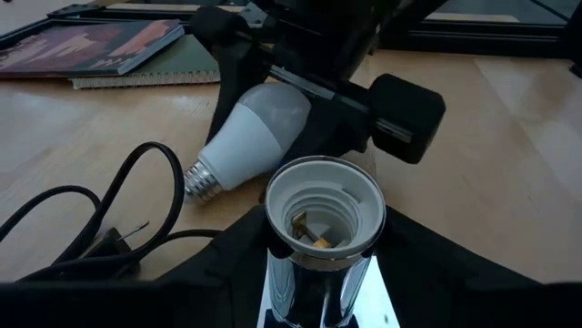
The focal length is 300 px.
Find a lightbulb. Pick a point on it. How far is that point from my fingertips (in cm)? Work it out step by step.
Where the fingertips would meet: pixel (320, 217), depth: about 11.0 cm
Lightbulb: pixel (249, 145), depth: about 16.7 cm
Forward = object depth - fingertip depth = 16.7 - 11.0 = 5.7 cm
Right of the fingertips: about -3.5 cm
Down from the fingertips: about -3.1 cm
Distance = sqrt(forward^2 + right^2 + down^2) = sqrt(5.7^2 + (-3.5)^2 + (-3.1)^2) = 7.4 cm
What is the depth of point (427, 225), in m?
0.180
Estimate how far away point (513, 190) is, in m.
0.199
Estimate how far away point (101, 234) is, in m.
0.181
